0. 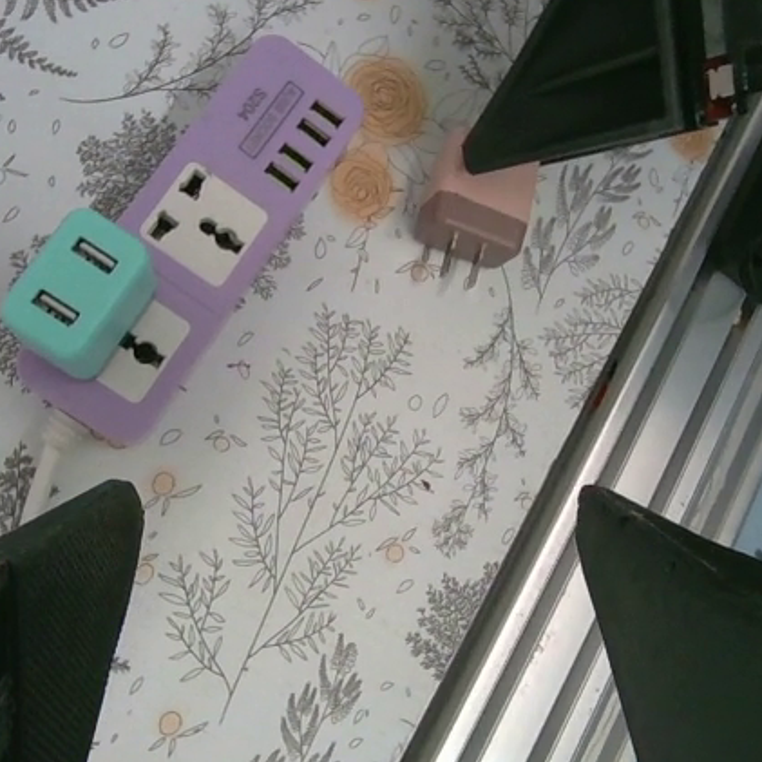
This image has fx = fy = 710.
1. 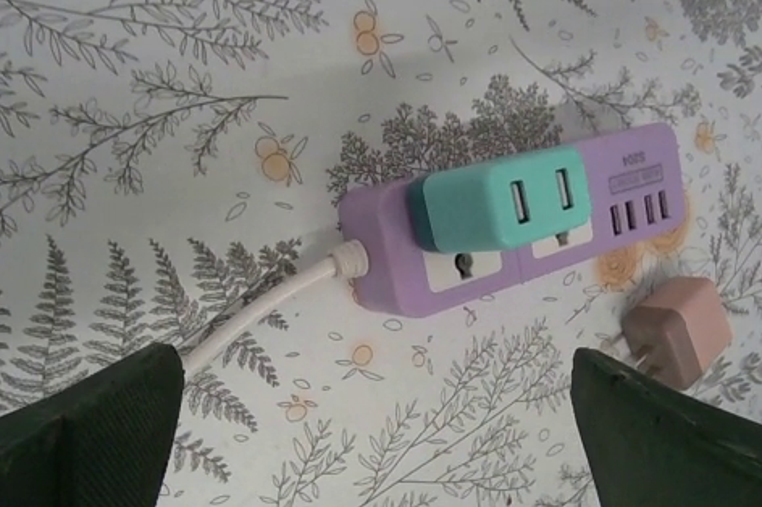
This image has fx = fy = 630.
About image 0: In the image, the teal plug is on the left.
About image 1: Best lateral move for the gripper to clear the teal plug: left.
